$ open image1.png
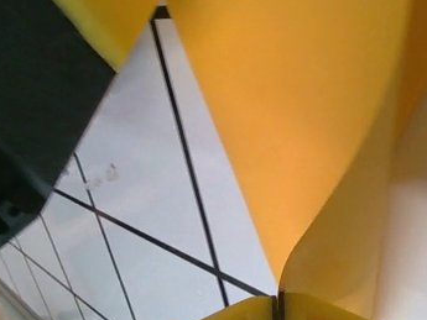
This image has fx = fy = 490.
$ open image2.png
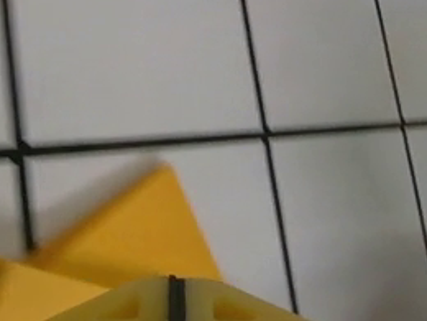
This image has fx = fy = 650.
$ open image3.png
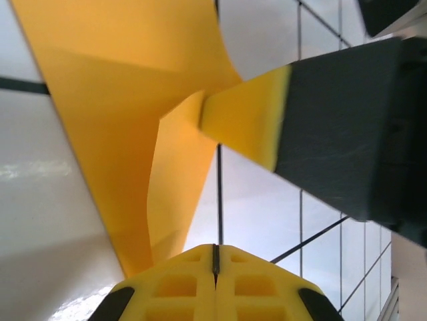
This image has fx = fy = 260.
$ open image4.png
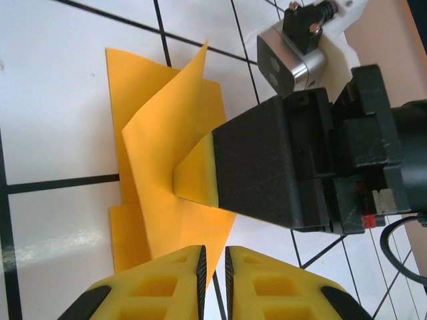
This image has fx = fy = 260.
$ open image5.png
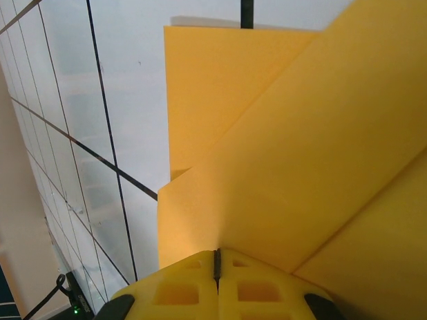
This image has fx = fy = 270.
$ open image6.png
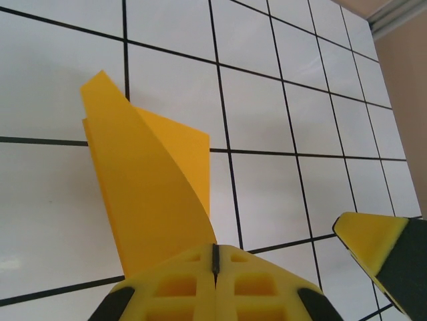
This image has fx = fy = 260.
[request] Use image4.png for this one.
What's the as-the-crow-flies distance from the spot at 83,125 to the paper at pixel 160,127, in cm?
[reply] 4.2
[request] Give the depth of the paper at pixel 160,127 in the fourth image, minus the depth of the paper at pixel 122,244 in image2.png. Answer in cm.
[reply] -3.0
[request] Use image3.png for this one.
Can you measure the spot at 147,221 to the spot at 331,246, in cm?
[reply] 22.8
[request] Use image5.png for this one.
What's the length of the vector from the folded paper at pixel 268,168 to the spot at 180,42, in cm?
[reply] 4.6
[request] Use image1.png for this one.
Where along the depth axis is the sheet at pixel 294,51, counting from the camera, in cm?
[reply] 11.2
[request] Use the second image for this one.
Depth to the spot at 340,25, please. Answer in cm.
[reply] 28.6
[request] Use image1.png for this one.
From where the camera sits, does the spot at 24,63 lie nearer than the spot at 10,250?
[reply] yes
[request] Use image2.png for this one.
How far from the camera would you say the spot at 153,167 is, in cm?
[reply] 19.9
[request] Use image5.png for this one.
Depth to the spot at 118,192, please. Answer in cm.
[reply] 16.6
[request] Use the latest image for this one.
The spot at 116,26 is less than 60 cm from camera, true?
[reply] yes
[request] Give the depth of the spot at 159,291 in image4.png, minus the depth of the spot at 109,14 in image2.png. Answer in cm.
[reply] -12.0
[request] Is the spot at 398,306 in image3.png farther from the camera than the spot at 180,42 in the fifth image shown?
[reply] yes
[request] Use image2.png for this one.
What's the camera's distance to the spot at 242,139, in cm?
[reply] 22.9
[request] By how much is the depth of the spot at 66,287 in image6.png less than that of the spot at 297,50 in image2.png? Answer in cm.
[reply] 9.0
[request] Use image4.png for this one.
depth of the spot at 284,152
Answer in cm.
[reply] 10.9
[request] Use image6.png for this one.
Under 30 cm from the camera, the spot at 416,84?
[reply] no
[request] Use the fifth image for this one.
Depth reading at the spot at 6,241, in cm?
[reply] 61.8
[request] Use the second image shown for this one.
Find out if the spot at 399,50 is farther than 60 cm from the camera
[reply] no
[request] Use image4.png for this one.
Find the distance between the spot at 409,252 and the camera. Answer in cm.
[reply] 48.4
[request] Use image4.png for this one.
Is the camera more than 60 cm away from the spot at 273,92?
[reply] no
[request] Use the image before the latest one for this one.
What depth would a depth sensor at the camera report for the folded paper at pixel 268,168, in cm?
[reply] 6.9
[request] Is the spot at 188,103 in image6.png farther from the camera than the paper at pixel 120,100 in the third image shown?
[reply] yes
